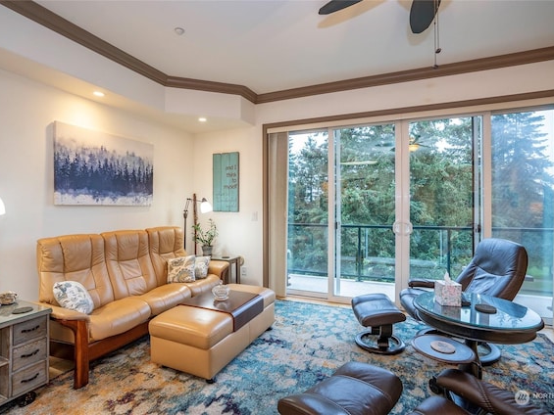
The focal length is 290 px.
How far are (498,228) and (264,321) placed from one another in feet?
9.52

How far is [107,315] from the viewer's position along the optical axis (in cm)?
254

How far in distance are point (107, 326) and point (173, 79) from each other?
2997mm

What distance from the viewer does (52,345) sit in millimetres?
2384

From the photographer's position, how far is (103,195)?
11.4 ft

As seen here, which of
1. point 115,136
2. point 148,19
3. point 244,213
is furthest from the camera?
point 244,213

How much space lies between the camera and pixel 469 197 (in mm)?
3582

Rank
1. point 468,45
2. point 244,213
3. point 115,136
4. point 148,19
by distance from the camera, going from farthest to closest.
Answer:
point 244,213 > point 115,136 > point 468,45 > point 148,19

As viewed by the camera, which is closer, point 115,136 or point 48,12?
point 48,12

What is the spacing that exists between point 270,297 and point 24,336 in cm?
206

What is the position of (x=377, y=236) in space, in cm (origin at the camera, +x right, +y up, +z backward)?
(137, -39, -401)

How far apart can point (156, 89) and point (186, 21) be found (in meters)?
1.29

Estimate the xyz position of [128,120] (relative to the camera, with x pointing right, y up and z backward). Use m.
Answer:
(-1.95, 1.14, -3.84)

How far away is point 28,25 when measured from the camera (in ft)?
7.88

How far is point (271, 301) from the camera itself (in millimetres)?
3226

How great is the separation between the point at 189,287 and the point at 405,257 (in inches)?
107

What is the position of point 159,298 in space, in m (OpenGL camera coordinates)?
(-1.21, -0.94, -3.01)

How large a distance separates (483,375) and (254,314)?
197 centimetres

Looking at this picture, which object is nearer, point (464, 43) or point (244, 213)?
point (464, 43)

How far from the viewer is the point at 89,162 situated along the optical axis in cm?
331

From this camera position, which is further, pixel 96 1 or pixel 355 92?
pixel 355 92

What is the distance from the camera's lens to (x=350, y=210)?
414 centimetres

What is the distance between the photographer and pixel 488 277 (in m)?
2.79
